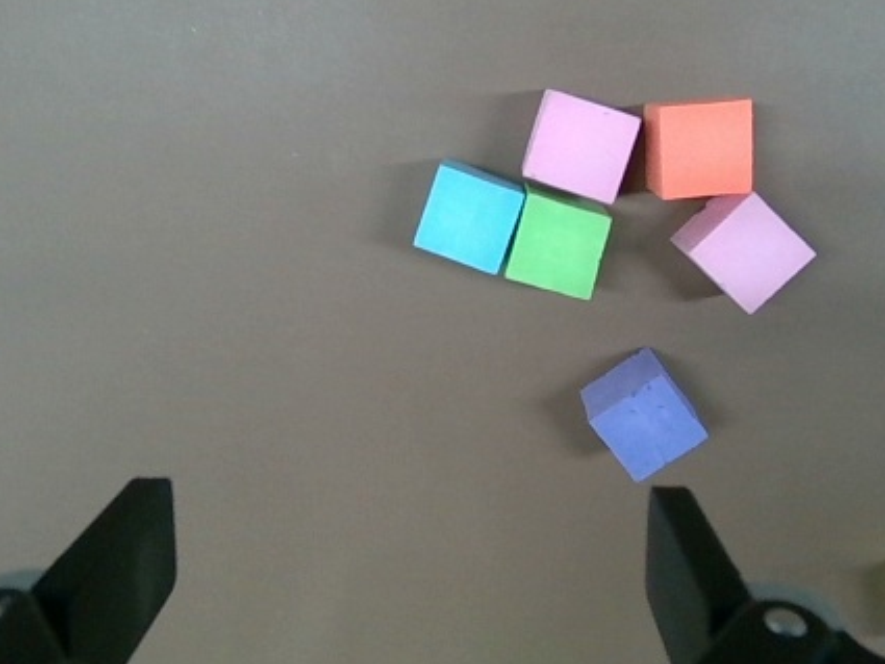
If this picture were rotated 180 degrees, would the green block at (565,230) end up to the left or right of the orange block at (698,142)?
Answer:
Right
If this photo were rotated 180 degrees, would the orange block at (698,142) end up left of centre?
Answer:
Yes
